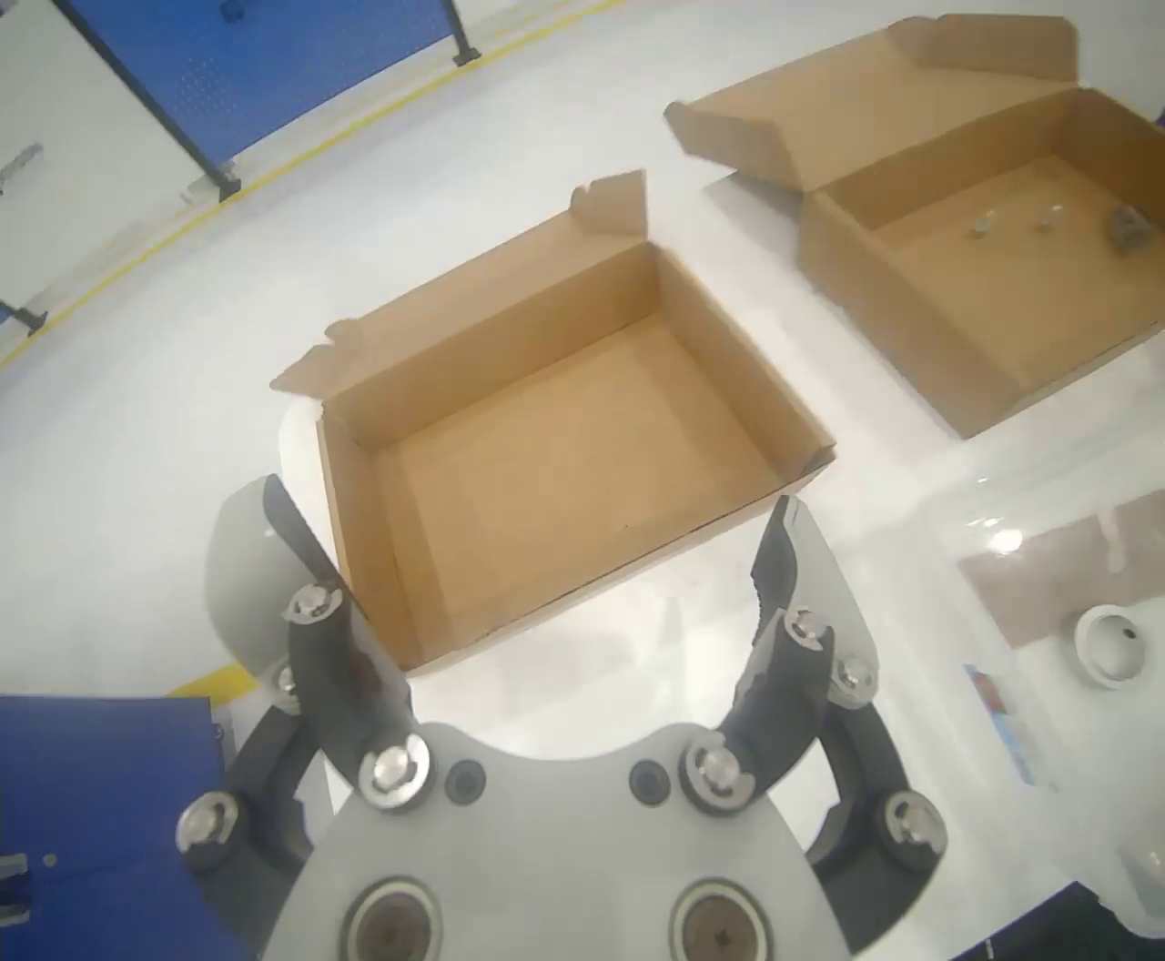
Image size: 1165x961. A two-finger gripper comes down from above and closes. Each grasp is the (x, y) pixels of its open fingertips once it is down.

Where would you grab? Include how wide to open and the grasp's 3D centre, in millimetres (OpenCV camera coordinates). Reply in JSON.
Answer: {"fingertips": [[569, 582], [584, 618]], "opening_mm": 25, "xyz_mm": [8, 81, 292]}

